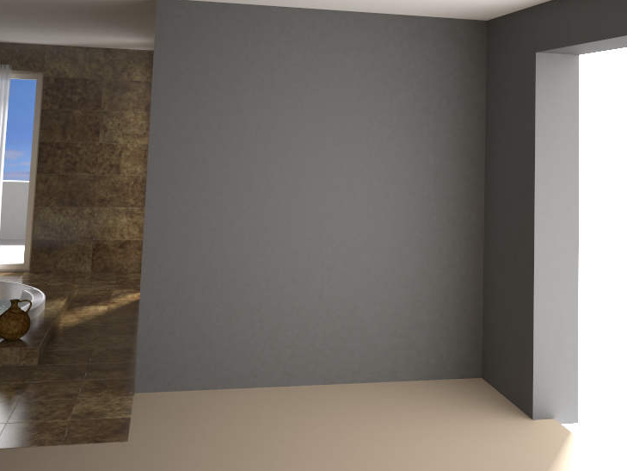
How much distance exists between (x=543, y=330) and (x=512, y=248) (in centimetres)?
53

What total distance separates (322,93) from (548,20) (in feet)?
5.15

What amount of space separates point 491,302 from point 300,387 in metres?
1.39

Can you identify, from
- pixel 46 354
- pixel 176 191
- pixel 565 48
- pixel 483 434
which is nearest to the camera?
pixel 565 48

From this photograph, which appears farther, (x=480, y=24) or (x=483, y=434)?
(x=480, y=24)

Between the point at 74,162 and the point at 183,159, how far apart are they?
399 centimetres

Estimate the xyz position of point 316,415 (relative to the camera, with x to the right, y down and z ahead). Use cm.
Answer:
(3, 103, 477)

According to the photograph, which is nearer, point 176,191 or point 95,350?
point 176,191

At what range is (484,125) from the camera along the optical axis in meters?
5.25

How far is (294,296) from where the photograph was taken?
5164mm

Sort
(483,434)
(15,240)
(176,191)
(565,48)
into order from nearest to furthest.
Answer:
(565,48)
(483,434)
(176,191)
(15,240)

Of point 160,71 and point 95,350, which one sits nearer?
point 160,71

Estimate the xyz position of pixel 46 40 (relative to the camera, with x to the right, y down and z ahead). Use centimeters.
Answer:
(-284, -203, 773)

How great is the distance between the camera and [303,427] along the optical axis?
4592mm

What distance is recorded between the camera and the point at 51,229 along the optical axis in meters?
8.49

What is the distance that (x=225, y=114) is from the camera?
16.1ft

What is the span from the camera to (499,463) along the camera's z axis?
4191 millimetres

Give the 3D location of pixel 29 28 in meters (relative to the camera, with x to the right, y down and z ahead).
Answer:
(-2.62, -1.87, 6.70)

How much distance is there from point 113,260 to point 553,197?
551cm

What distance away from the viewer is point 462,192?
5.29m

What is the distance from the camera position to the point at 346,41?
196 inches

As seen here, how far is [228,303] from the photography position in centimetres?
509

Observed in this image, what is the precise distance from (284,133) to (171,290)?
1.23 metres
